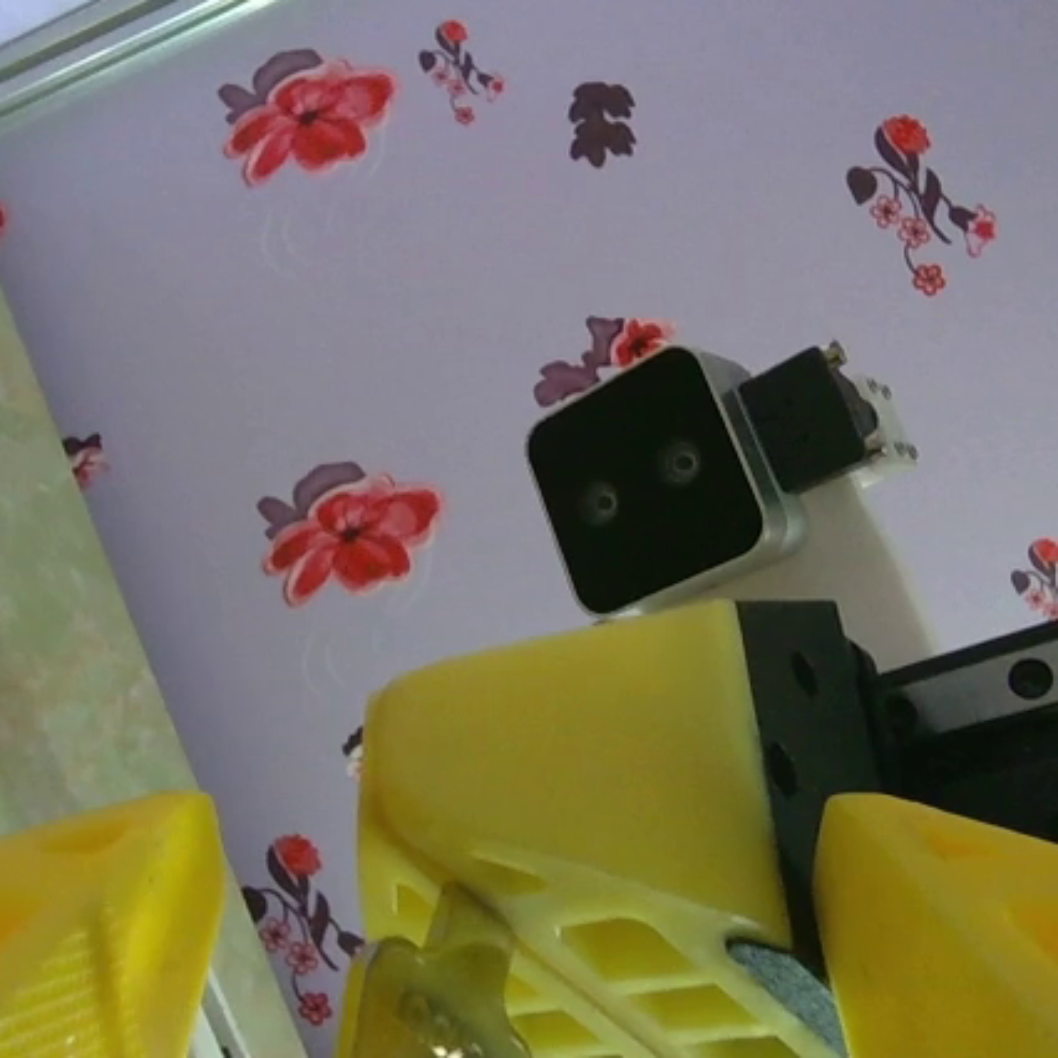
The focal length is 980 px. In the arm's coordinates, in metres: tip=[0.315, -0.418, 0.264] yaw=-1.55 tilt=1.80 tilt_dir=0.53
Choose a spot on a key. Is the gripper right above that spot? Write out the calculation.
Key: pixel (433, 1012)
Going straight down, the gripper lands at: (517, 781)
Gap right in the image ≈ 0.016 m (measured parallel to the ground, though from here the point appears left of the landing spot)
Gap up in the image ≈ -0.002 m
Image right, in the arm's axes = (cos(yaw), sin(yaw)) = (cos(-1.55), sin(-1.55)) = (0.021, -1.000)
Image up, in the arm's axes = (-sin(yaw), cos(yaw)) = (1.000, 0.021)
Move = gap right × image right + gap up × image up = 0.016 × (0.021, -1.000) + (-0.002) × (1.000, 0.021) = (-0.002, -0.016) m
Goal = tip + move = (0.315, -0.418) + (-0.002, -0.016) = (0.313, -0.434) m
Length of the move = √((-0.002)² + (-0.016)²) = 0.016 m
Lined up (within 0.02 m)? 0.016 < 0.02, so yes
